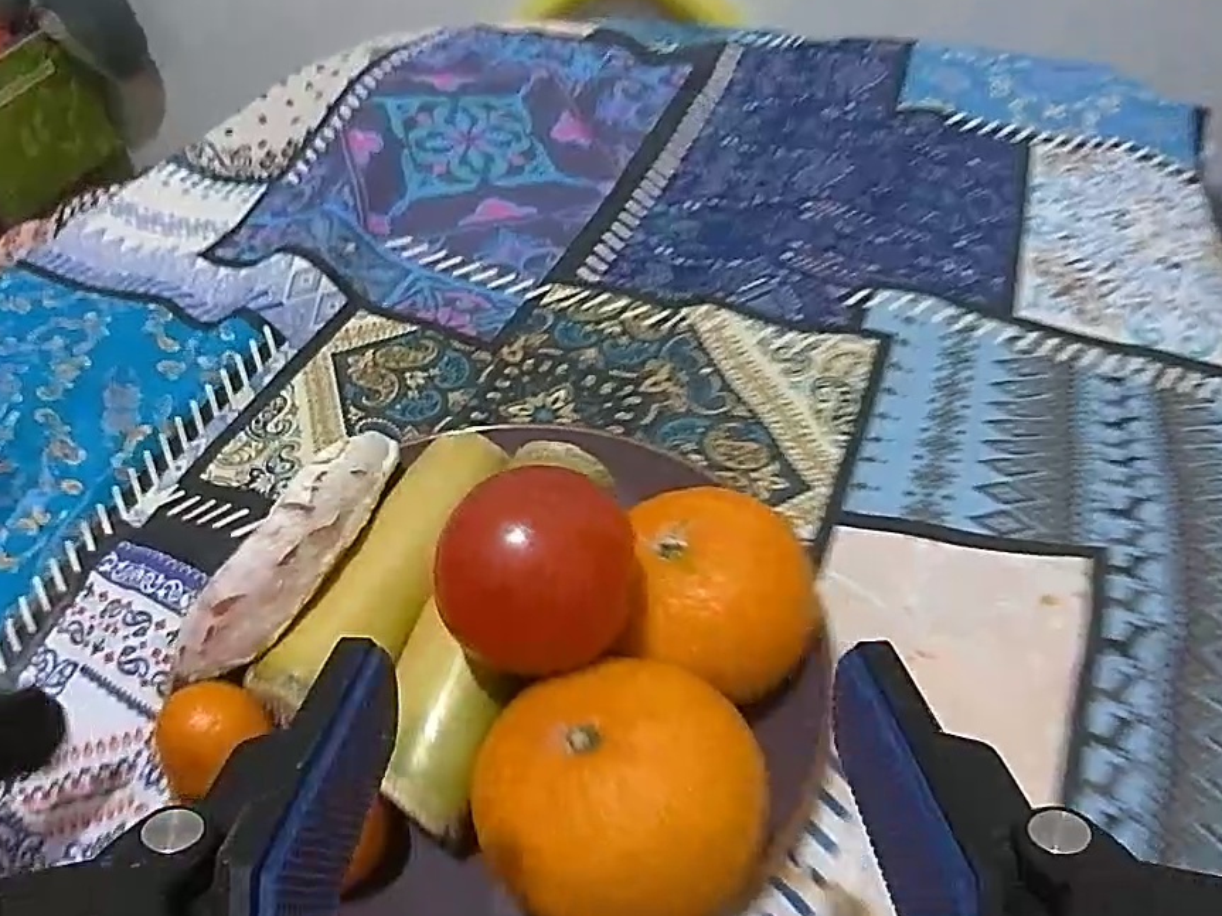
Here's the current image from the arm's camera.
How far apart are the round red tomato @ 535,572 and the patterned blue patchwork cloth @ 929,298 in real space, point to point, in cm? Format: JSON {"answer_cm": 26.6}
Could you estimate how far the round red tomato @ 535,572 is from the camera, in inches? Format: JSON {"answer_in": 7.4}
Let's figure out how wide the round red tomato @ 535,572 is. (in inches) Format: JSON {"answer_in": 1.8}
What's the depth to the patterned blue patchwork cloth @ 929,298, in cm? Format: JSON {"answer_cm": 37.6}
